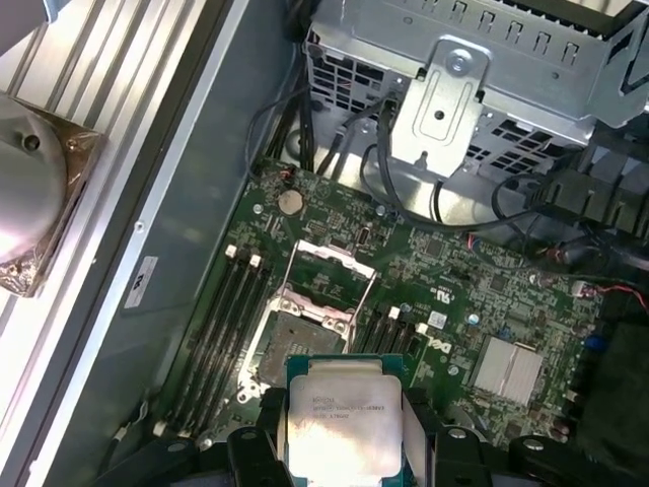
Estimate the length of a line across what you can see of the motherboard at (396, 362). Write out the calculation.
Actual size: about 29.8 cm
Endpoints: (204, 288), (552, 422)
Size in the image = sqrt((552 - 204)^2 + (422 - 288)^2) = 373 px
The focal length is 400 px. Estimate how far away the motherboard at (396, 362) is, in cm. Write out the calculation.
Distance from the camera = focal length * actual size / size in the image = 400 * 29.8 / 373 = 32.0 cm
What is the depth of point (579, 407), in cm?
30.8
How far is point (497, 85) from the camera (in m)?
0.253
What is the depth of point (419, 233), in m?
0.329
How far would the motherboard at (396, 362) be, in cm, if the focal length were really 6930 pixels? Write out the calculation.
Distance from the camera = focal length * actual size / size in the image = 6930 * 29.8 / 373 = 553.7 cm
